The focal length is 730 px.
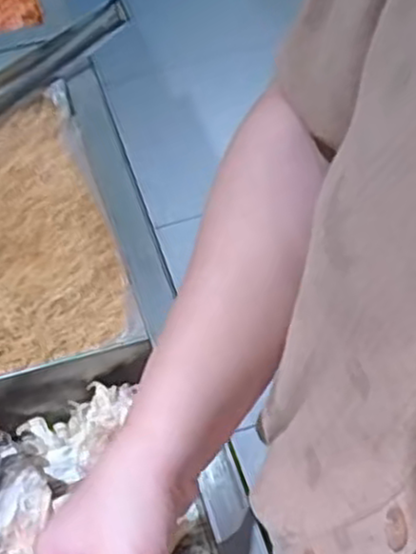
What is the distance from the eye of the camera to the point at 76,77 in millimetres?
748

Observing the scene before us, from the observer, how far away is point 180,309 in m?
0.38

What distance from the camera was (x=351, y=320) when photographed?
0.26m

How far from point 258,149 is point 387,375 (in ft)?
0.61

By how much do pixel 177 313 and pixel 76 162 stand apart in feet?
1.21

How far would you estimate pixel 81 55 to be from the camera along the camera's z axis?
747 millimetres

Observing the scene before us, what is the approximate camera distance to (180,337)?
1.214 ft

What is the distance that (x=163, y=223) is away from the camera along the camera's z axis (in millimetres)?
1826

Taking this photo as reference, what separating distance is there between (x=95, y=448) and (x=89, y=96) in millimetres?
392

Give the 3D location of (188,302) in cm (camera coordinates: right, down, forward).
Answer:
(-1.1, 1.4, 37.9)

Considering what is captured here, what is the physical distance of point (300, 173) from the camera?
0.39 metres

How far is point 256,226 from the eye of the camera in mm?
383

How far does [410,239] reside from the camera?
226 millimetres

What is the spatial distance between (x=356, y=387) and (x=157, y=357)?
0.439 ft

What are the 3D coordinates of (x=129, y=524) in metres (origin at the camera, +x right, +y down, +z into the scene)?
(-0.037, 0.118, 0.334)

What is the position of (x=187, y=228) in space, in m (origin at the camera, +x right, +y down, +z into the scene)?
(-0.053, -0.115, 1.825)
